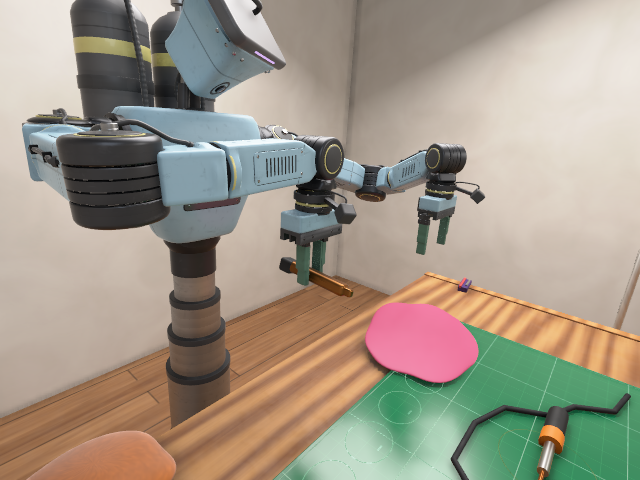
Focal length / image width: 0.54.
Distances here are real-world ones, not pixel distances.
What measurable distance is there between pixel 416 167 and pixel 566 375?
0.576m

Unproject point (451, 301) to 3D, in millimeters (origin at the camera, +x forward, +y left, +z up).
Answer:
(1122, -415, -194)

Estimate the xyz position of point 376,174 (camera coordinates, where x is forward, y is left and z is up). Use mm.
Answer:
(1047, -166, 193)

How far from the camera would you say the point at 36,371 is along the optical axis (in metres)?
1.553

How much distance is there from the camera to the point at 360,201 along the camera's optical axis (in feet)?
9.384

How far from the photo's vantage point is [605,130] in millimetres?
1808

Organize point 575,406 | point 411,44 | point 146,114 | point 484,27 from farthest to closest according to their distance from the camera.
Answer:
point 411,44
point 484,27
point 575,406
point 146,114

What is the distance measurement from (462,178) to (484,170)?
0.464 feet

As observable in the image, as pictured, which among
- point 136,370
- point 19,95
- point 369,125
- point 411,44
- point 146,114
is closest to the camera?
point 146,114

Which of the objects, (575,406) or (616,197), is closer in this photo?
(575,406)

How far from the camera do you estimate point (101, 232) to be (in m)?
1.620

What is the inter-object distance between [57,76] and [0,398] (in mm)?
1330

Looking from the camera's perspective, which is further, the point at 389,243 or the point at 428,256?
the point at 389,243

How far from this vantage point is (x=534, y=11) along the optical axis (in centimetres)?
190.3

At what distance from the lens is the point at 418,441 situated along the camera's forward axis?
0.591m

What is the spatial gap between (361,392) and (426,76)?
87.45 inches

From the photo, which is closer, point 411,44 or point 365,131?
point 411,44

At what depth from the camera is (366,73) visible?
8.568 ft

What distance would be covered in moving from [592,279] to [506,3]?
1604mm

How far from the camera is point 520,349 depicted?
871 mm

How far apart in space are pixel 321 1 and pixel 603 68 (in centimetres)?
164.8

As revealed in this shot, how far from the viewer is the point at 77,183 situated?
0.333 meters

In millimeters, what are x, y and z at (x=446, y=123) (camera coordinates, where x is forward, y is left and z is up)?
(2310, -822, 757)
